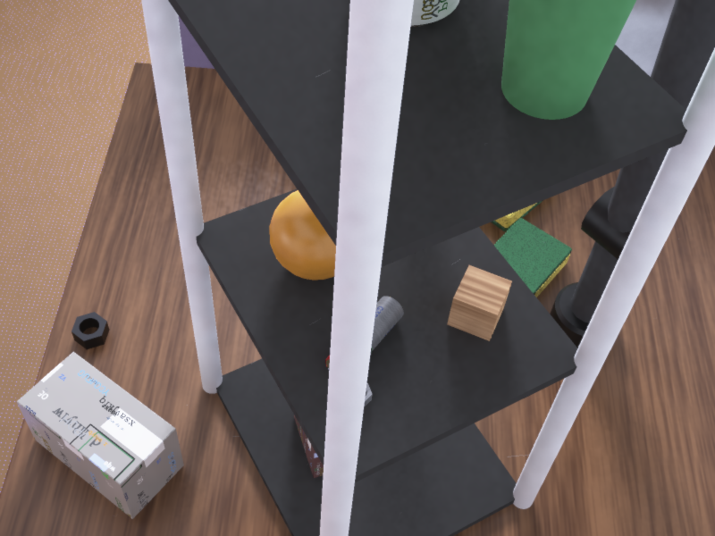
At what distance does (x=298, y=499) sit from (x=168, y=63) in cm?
44.0

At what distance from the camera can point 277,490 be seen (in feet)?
2.796

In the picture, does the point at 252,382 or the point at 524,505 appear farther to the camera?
the point at 252,382

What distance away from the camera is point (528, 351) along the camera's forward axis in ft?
2.221

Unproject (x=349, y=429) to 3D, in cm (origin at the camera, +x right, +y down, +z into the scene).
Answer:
(-0.5, 9.2, 52.0)

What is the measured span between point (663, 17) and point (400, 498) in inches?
31.99

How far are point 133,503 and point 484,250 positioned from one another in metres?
0.390

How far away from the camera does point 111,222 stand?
3.453ft

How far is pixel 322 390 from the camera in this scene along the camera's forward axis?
647 mm

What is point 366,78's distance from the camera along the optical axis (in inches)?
12.43

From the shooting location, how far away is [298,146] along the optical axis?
459 millimetres

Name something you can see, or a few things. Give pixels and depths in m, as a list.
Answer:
- nut (88, 323): 0.957 m
- cube (479, 302): 0.660 m

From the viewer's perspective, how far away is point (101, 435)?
80.5cm

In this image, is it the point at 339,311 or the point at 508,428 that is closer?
the point at 339,311

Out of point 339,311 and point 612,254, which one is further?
point 612,254

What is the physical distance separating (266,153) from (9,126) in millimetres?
1336

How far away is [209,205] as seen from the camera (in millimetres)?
1077

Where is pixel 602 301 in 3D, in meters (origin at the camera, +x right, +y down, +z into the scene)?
(0.165, 0.023, 0.612)
